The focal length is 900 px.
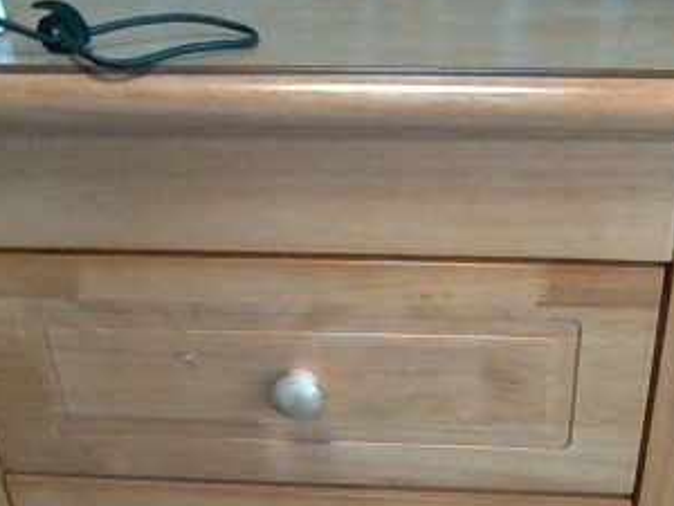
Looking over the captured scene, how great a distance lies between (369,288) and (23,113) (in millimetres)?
175

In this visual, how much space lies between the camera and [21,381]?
501mm

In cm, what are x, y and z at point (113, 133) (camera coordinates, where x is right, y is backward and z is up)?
(-10.0, -42.4, 5.3)

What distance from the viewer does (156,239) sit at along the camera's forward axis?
1.471 feet

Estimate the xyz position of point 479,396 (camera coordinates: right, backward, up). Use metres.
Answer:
(0.075, -0.460, -0.075)

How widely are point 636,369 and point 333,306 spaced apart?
0.156 meters

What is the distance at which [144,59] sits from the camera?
1.358ft

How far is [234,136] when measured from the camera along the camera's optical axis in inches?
16.38

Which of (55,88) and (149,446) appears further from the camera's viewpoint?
(149,446)

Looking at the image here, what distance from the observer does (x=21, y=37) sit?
470mm

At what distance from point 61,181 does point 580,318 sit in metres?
0.257

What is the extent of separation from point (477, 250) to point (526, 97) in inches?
3.11

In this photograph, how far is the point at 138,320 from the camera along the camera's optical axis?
1.548 feet

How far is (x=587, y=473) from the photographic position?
0.472m

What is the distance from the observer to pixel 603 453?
46.4cm

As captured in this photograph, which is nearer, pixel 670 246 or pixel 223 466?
pixel 670 246

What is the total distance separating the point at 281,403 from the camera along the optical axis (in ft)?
1.517

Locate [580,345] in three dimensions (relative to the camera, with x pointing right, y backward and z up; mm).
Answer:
(122, -437, -46)

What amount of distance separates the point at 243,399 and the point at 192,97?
0.167 m

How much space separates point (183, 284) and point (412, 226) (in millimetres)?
121

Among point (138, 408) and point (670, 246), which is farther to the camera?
point (138, 408)
